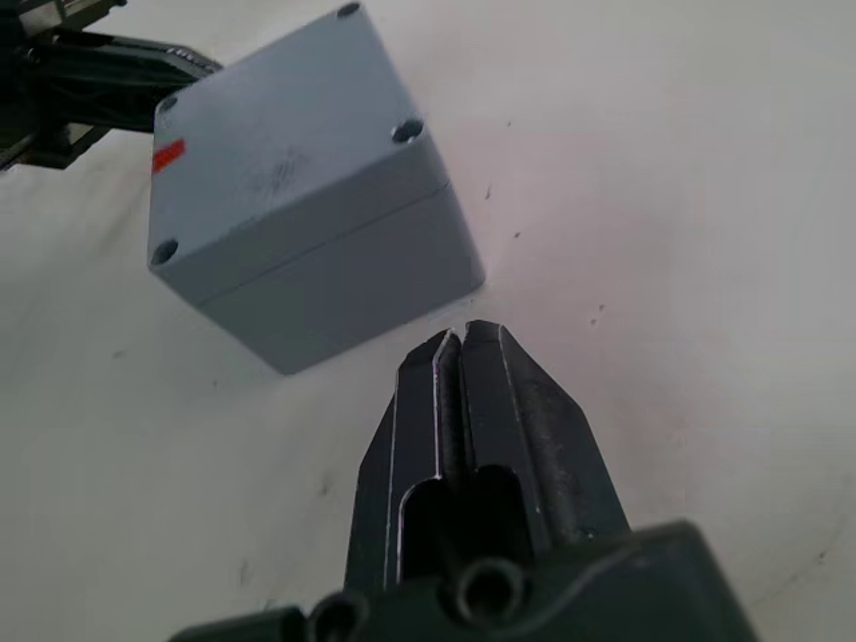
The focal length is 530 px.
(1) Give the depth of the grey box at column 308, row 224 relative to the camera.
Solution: 11.6 centimeters
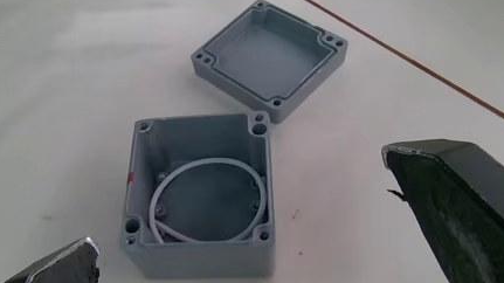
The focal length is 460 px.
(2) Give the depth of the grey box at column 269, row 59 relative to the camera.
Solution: 30.1 centimeters
